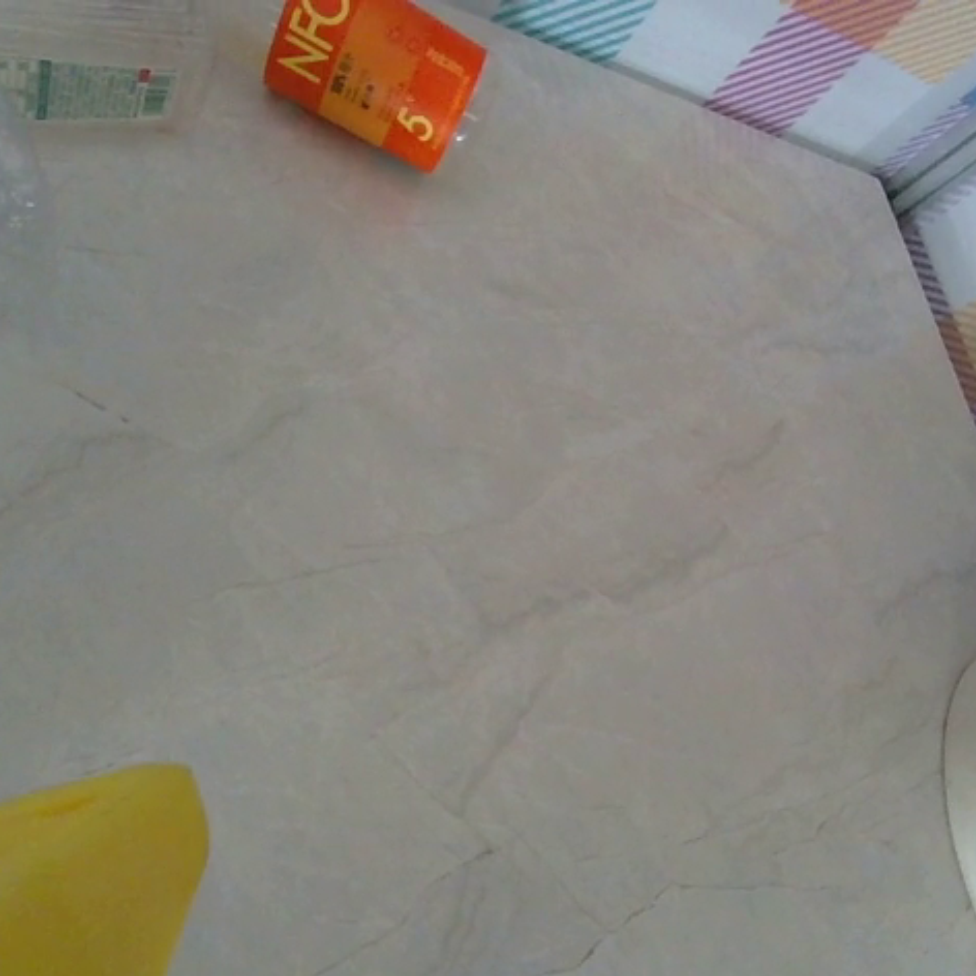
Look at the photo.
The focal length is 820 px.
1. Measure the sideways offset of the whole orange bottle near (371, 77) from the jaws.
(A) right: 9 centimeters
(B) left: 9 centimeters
B
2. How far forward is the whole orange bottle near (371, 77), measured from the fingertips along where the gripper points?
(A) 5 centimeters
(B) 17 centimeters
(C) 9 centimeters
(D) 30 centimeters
D
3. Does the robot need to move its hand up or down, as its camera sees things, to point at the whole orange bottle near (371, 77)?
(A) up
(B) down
A
